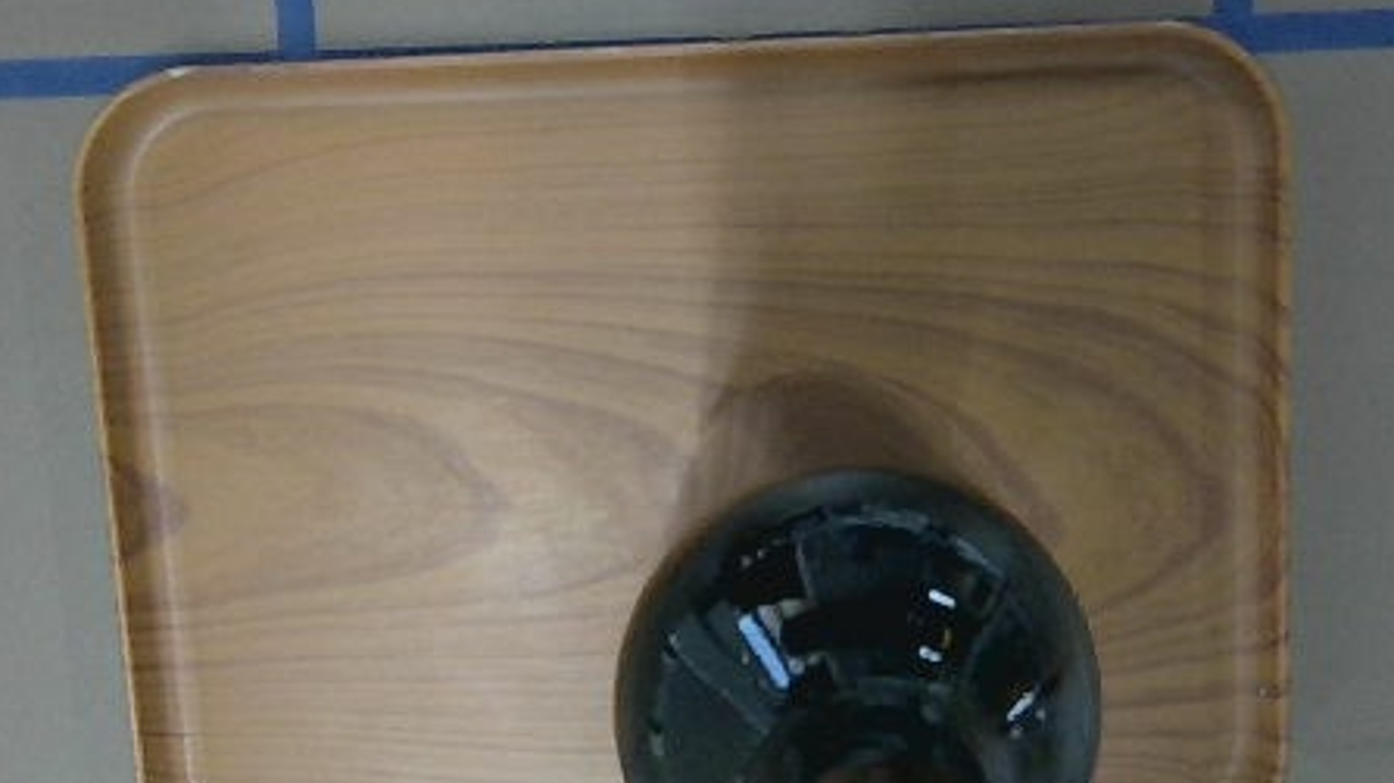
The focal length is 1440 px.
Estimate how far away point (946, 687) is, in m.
0.197
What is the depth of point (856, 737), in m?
0.178
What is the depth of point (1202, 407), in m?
0.384
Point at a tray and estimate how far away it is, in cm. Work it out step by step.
Pixel: (441, 313)
Endpoints: (109, 487), (1284, 440)
Apparent span = √((1284 - 109)² + (487 - 440)²) = 1176 px
Actual span ≈ 31.5 cm
Distance from the camera = focal length · actual span / apparent span = 1440 · 31.5 / 1176 = 38.6 cm
